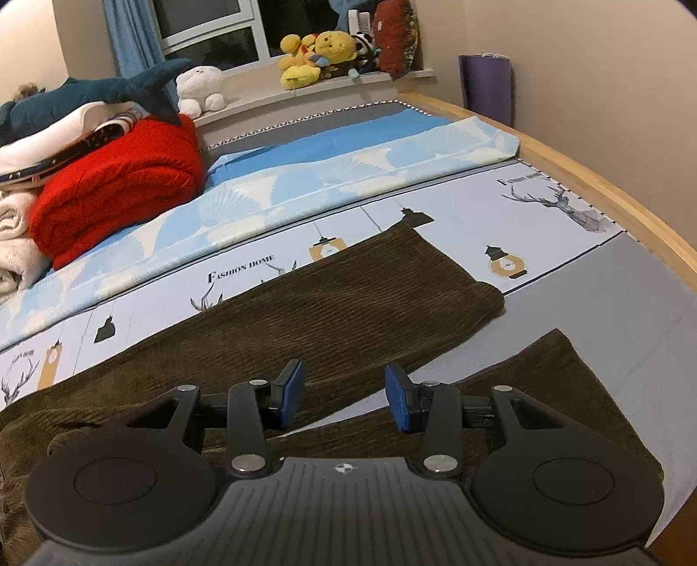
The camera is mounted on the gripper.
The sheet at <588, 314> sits 13.6 in from the camera.
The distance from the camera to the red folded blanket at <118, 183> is 25.5 in.
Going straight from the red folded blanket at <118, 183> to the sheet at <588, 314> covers 39.3 in.
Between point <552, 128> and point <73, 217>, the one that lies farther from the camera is point <552, 128>.
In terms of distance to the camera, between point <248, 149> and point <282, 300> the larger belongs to point <248, 149>.
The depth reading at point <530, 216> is 20.1 in.
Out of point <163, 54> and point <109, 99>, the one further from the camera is point <163, 54>.
